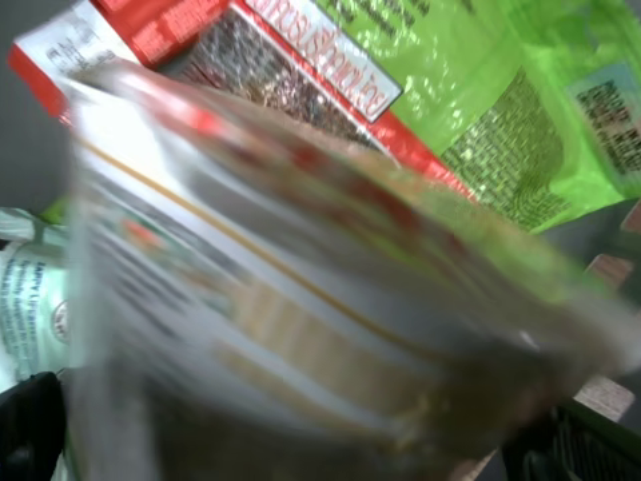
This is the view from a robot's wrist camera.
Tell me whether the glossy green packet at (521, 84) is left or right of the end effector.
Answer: right
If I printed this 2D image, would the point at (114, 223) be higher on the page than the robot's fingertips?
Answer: yes
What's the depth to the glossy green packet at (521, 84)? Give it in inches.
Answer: 4.8 inches
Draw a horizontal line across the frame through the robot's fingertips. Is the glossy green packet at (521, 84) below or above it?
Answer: above
